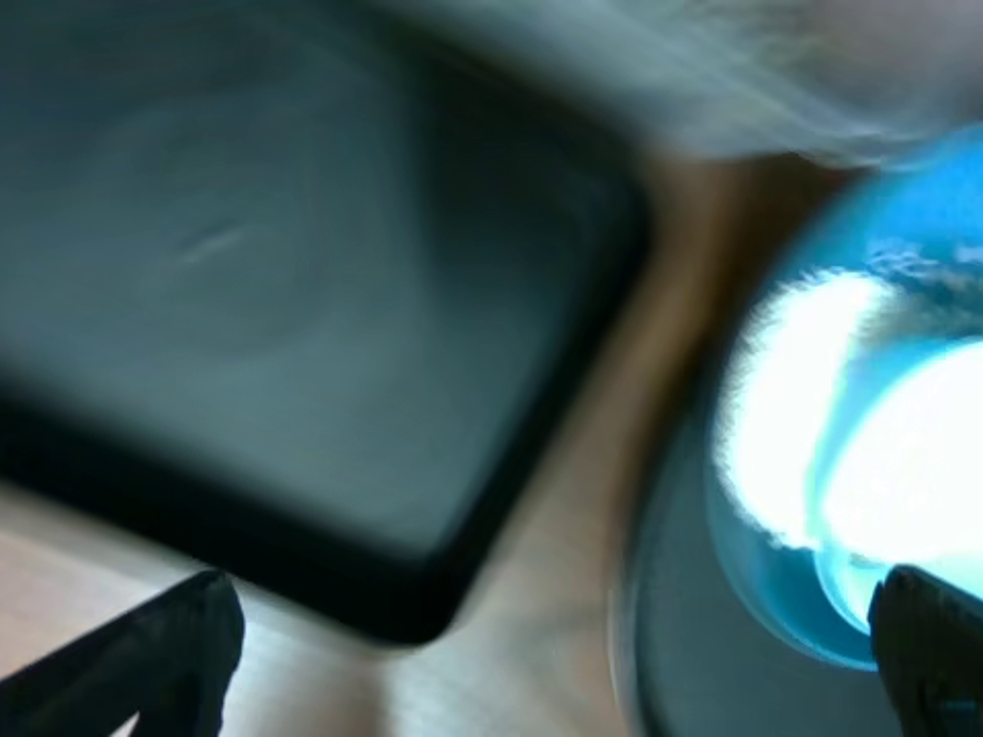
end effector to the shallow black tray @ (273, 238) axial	162 millimeters.
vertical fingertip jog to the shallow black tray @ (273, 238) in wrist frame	10 millimeters up.
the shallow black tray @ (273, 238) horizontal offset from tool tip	101 millimeters left.
